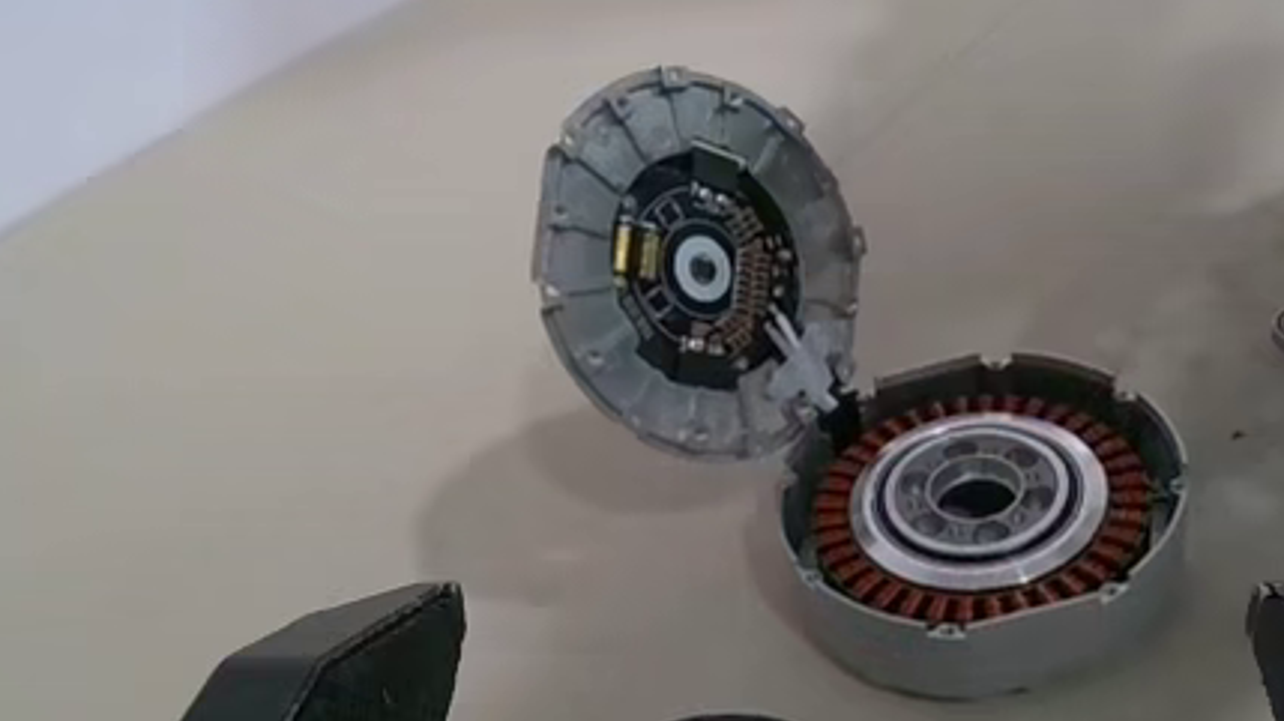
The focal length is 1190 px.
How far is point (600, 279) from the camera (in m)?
0.246
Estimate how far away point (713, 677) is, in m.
0.272
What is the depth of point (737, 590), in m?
0.287
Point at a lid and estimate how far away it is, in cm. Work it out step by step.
Position in the image: (701, 243)
Edge pixels: (675, 449), (719, 77)
Span in pixels = √((719 - 675)² + (449 - 77)²) = 375 px
True span ≈ 8.3 cm
Depth = focal length · true span / span in pixels = 1190 · 8.3 / 375 = 26.3 cm
